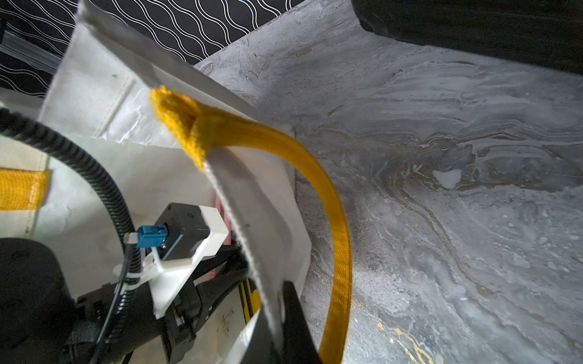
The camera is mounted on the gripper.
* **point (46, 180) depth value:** 17 centimeters
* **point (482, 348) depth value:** 16 centimeters
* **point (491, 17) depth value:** 15 centimeters
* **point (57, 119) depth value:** 14 centimeters
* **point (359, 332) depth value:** 21 centimeters
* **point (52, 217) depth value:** 18 centimeters
